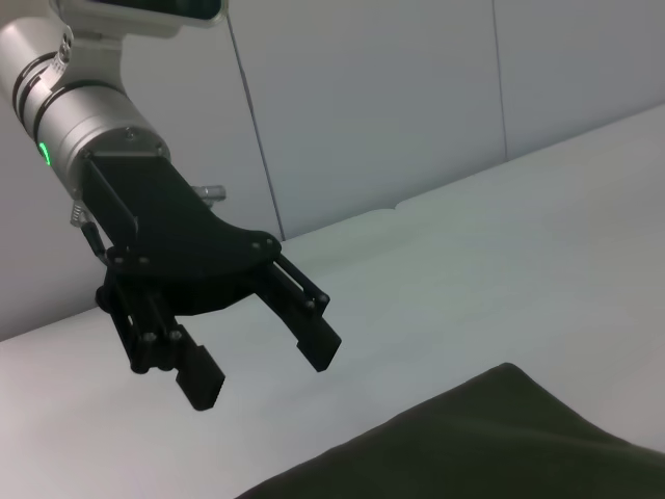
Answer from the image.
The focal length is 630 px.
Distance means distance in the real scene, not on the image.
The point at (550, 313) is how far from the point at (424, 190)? Somewhere around 422 mm.
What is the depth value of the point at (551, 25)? I'd say 926 mm.
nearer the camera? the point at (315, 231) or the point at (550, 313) Going with the point at (550, 313).
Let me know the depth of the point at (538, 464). Around 391 mm.
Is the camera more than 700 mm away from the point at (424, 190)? yep
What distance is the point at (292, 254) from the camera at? Estimated at 796 mm.
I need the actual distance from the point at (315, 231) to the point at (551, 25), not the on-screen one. Around 460 mm.
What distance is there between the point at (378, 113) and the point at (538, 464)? Somewhere around 586 mm.
